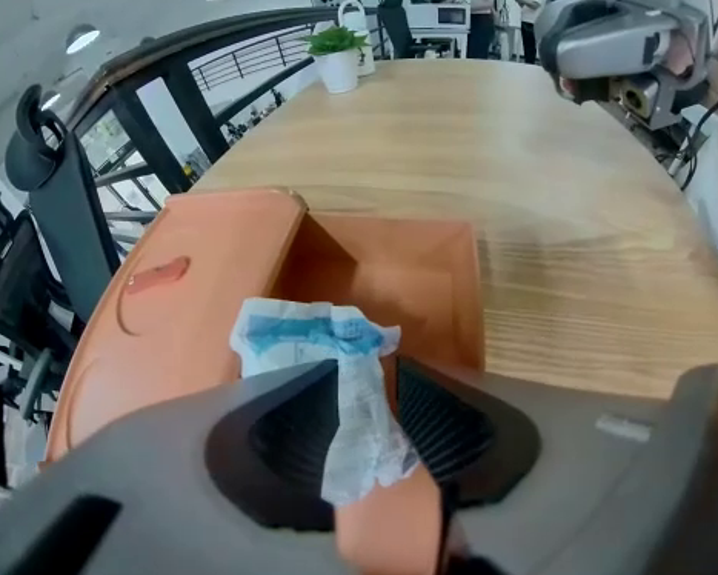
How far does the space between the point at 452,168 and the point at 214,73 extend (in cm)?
829.4

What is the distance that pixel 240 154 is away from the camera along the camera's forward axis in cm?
35.4

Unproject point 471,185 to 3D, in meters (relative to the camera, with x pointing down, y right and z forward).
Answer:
(-0.109, 0.125, 0.223)

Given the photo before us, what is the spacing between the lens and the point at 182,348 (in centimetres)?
10.3

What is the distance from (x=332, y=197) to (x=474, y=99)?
39.0 centimetres

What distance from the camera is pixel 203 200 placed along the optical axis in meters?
0.155

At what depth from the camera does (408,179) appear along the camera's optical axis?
0.798ft

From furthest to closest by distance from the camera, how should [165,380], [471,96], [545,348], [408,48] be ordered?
[408,48]
[471,96]
[545,348]
[165,380]

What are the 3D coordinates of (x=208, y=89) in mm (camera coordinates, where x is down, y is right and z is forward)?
(-5780, -4672, 4719)

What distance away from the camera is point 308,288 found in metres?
0.187

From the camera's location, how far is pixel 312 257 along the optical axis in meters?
0.195

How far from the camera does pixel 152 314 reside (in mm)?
117

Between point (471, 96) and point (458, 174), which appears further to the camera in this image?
point (471, 96)

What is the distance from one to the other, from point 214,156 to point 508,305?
716 millimetres

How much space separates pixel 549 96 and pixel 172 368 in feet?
2.503

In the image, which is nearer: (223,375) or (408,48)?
(223,375)

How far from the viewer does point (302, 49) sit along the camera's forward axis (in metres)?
3.744

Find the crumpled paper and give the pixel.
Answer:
(325, 352)

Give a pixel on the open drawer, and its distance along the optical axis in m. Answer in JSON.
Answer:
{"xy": [392, 282], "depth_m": 0.177}
